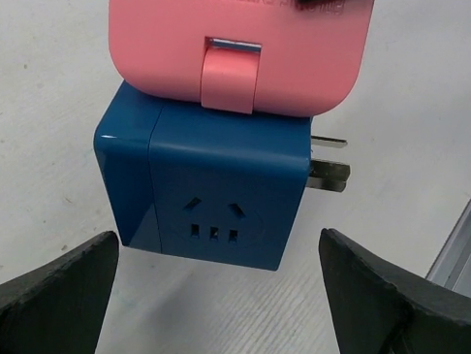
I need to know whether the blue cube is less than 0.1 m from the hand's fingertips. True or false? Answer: True
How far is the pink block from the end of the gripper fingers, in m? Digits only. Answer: 0.085
